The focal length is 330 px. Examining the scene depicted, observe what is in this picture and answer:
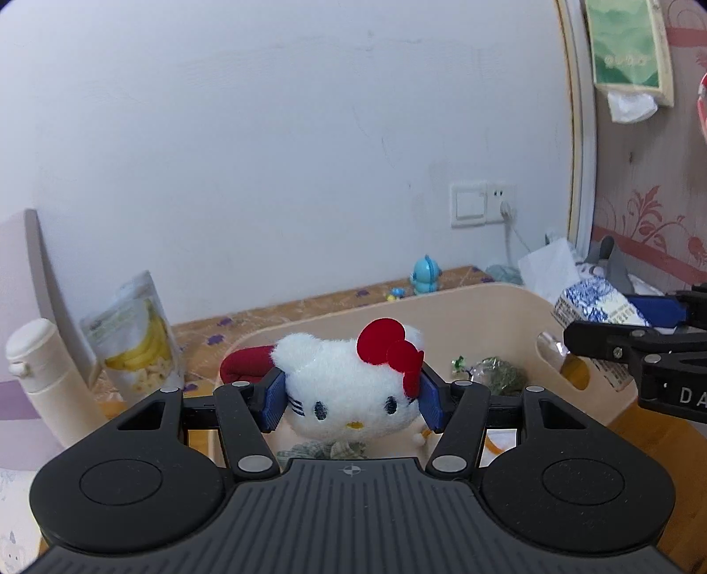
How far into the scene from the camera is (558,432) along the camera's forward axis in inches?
2.49

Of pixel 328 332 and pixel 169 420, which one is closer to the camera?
pixel 169 420

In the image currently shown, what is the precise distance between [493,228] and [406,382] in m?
0.626

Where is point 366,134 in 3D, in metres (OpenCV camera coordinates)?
(0.025, -0.260, 0.510)

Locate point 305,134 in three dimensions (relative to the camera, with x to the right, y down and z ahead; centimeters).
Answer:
(-7.5, -24.8, 48.3)

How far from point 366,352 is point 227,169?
45.1 cm

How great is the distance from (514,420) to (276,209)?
494 millimetres

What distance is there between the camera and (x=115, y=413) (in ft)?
1.088

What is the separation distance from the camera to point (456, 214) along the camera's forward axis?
0.613 m

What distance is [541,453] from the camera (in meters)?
0.057

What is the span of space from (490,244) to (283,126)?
48.5 cm

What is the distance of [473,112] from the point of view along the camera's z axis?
542mm

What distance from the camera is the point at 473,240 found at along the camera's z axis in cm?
65.4

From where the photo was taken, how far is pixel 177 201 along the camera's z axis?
46.3 cm

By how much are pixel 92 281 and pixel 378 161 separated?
557 millimetres

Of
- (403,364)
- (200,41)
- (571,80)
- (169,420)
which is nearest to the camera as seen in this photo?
(169,420)

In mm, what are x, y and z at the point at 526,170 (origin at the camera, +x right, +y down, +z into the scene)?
(387, -265, 626)

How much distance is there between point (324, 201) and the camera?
0.536 m

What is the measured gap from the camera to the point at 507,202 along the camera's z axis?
62.8 cm

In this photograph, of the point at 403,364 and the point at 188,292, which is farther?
the point at 188,292

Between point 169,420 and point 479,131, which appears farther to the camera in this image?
point 479,131

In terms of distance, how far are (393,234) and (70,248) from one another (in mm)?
599

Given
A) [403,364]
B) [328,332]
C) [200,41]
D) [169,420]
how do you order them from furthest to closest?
[200,41] → [328,332] → [403,364] → [169,420]
